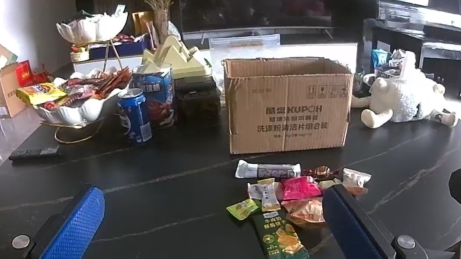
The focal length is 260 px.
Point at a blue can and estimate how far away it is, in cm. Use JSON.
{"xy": [131, 99], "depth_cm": 50.8}
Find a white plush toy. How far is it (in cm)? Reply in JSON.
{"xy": [408, 97], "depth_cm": 51.7}
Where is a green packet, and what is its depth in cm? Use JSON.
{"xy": [281, 246], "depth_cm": 28.8}
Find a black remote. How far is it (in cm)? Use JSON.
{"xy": [50, 151], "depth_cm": 51.1}
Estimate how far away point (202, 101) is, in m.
0.626
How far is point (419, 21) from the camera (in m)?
1.430
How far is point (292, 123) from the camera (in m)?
0.456
